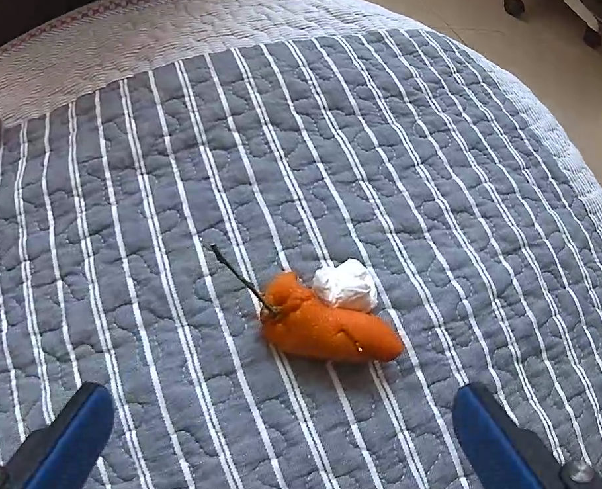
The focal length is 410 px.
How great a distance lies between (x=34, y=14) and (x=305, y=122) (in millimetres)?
310

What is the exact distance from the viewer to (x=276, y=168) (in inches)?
9.76

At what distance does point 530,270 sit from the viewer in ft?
0.759

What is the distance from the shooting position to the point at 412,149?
264mm

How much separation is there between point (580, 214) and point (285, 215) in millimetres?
222

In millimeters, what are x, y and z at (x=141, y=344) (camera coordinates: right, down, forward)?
(-83, 51, 196)

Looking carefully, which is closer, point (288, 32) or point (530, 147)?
point (530, 147)

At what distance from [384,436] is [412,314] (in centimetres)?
6.7

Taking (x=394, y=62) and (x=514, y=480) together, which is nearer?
(x=514, y=480)

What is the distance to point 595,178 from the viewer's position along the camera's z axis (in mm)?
277

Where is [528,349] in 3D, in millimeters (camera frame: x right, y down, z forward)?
(137, 60, 210)

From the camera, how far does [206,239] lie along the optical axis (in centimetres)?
22.5

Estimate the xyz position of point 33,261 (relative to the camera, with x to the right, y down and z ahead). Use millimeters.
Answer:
(-159, 7, 205)

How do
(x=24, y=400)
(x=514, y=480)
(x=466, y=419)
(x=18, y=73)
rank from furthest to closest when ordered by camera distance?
1. (x=18, y=73)
2. (x=24, y=400)
3. (x=466, y=419)
4. (x=514, y=480)

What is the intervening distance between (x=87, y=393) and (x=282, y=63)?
25.8 cm

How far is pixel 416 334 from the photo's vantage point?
0.207 metres

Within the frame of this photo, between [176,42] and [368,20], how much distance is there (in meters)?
0.166

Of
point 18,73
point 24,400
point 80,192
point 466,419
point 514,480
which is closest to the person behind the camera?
point 514,480

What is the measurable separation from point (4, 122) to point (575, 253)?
440 mm

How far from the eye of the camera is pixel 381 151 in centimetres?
26.0

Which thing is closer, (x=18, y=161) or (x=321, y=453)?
(x=321, y=453)

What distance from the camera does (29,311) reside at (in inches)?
7.58

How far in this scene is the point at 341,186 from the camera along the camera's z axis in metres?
0.246
